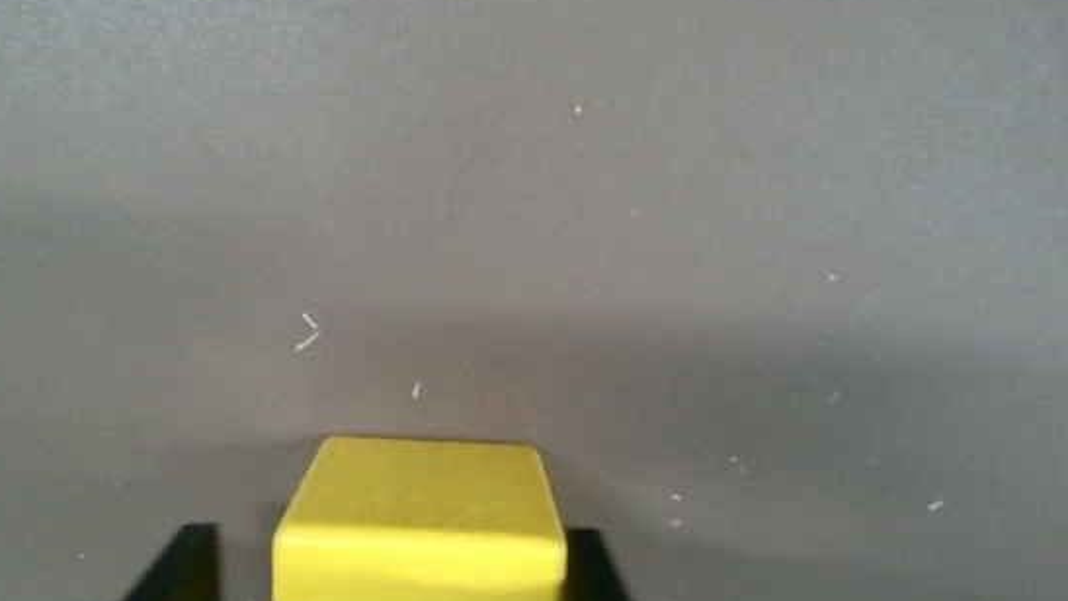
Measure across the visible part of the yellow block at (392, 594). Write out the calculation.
True size ≈ 4.9 cm
Edge pixels: (274, 594), (559, 594)
Size in pixels = 559 − 274 = 285 px
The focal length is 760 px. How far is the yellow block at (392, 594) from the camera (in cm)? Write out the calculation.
Depth = focal length × true size / size in pixels = 760 × 4.9 / 285 = 13.1 cm
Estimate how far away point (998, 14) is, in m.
0.158
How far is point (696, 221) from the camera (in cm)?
16.6
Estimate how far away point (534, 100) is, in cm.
16.4
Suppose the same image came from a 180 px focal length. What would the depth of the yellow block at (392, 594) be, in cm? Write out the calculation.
Depth = focal length × true size / size in pixels = 180 × 4.9 / 285 = 3.1 cm
